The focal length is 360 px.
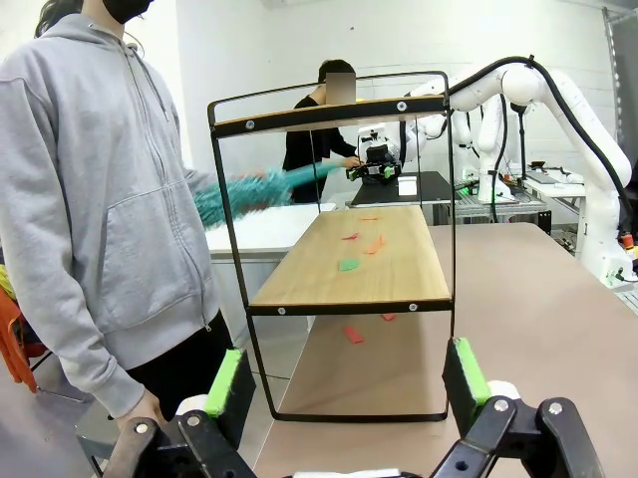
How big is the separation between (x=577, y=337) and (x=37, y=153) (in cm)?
79.1

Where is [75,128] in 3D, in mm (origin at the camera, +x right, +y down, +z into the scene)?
(-326, -167, 367)

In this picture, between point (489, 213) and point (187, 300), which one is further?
point (489, 213)

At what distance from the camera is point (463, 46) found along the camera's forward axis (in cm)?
279.0

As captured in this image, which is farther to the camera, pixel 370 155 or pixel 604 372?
pixel 370 155

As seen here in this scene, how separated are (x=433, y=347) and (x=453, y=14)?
3411mm

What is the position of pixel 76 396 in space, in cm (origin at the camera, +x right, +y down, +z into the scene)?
(-139.2, 77.7, 155.8)

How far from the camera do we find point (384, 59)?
9.648 feet

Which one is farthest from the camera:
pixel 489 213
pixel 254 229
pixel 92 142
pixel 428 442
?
pixel 489 213

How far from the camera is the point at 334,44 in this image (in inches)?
116.01

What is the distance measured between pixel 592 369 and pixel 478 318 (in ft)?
0.711

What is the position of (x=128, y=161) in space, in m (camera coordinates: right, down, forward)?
(-0.286, -0.138, 0.453)

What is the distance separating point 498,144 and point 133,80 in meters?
1.777

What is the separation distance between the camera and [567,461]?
2.65 inches

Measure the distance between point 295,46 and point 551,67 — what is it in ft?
8.287

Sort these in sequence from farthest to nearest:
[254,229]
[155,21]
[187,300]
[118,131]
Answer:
[155,21] → [254,229] → [187,300] → [118,131]

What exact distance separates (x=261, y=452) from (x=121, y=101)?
50.7 cm

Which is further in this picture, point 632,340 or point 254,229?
point 254,229

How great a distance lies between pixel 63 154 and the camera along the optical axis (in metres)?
0.364

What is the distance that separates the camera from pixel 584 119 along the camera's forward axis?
70.0cm

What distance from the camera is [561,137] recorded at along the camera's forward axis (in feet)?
9.522

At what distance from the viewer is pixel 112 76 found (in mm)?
426

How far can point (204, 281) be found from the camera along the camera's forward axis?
61.6 centimetres
